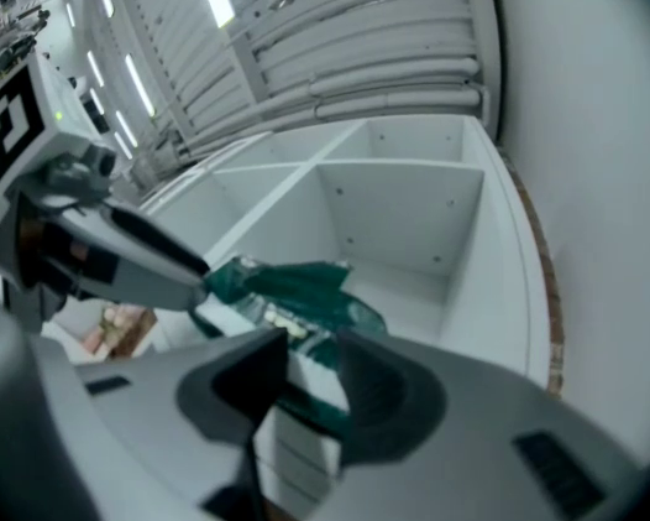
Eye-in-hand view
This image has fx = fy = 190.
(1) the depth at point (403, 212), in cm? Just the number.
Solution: 28.7
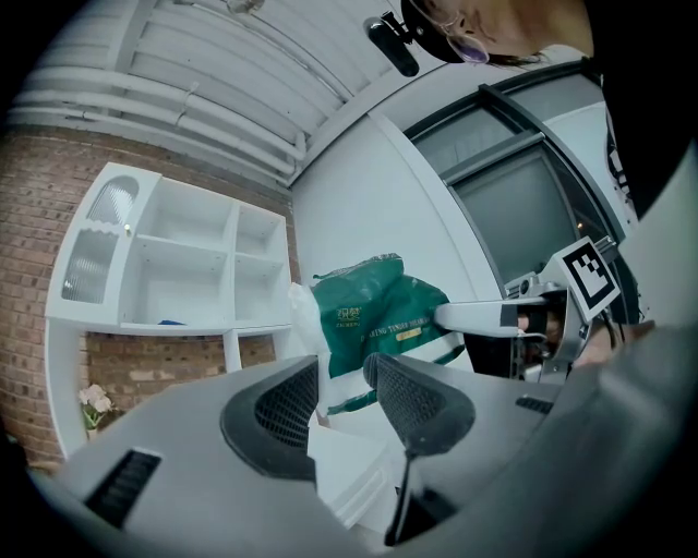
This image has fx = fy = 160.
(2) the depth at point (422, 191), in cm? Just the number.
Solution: 73.6
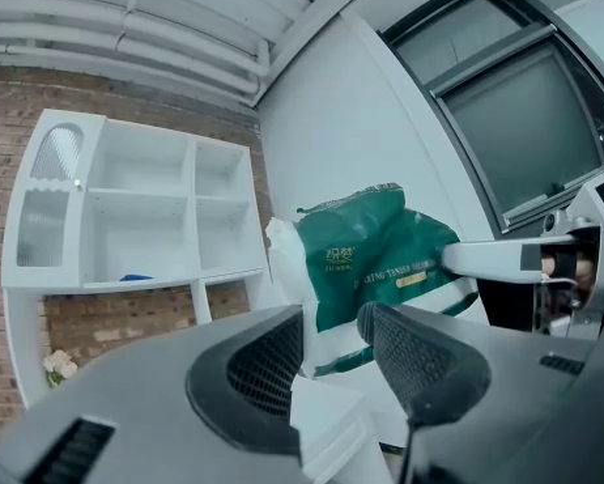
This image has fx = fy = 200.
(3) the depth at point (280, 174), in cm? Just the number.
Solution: 130.4
